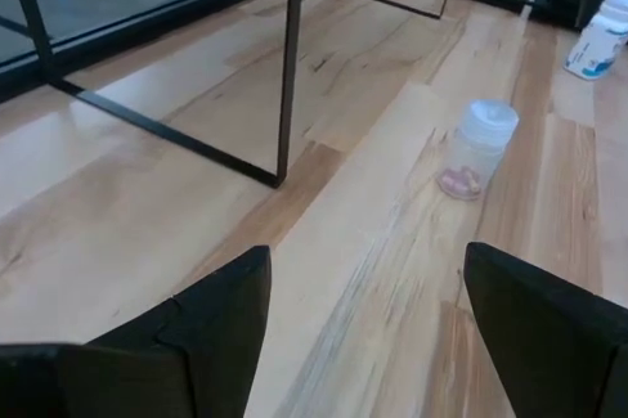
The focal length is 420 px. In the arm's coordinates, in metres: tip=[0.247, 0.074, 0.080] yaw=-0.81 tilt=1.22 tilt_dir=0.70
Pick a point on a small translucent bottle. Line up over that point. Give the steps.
Small translucent bottle: at (487, 126)
Going straight down, the gripper lands at: (317, 411)
Offset right in the image ≈ 0.090 m
Offset up in the image ≈ 0.146 m
Image right, in the arm's axes = (cos(yaw), sin(yaw)) = (cos(-0.81), sin(-0.81)) = (0.689, -0.724)
Image up, in the arm's axes = (-sin(yaw), cos(yaw)) = (0.724, 0.689)
Move = offset right × image right + offset up × image up = 0.090 × (0.689, -0.724) + 0.146 × (0.724, 0.689) = (0.168, 0.035) m
Goal = tip + move = (0.247, 0.074) + (0.168, 0.035) = (0.415, 0.109) m
Length of the move = √(0.168² + 0.035²) = 0.172 m
Lined up to begin with (within 0.02 m)? 0.172 ≥ 0.02, so no
